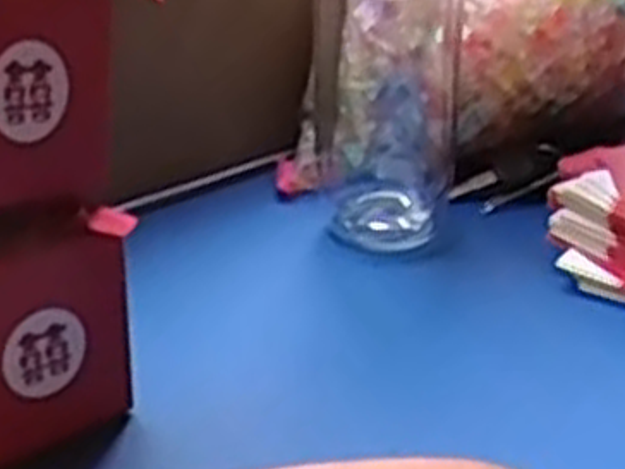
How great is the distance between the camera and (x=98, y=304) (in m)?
0.514

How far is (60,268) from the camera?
50.0 centimetres

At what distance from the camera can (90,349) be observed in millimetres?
519

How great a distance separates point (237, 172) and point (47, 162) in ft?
0.930

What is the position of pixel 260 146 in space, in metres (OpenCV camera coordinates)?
(-0.030, -0.051, 0.768)

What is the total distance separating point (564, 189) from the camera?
0.695 metres

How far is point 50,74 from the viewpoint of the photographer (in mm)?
488

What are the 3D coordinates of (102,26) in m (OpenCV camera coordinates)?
(-0.079, -0.078, 0.501)

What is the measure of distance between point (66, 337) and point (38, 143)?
0.076 meters

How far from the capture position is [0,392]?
496 mm

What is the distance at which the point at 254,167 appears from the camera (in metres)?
0.772

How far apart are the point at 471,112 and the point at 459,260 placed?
0.110 m

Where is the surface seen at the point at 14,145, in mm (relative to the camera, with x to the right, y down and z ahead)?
(-108, -32, 483)

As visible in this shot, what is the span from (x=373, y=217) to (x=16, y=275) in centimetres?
27.2

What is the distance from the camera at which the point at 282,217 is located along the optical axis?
2.438 feet

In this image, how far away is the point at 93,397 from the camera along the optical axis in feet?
1.731

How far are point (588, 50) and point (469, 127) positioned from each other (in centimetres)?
9.9
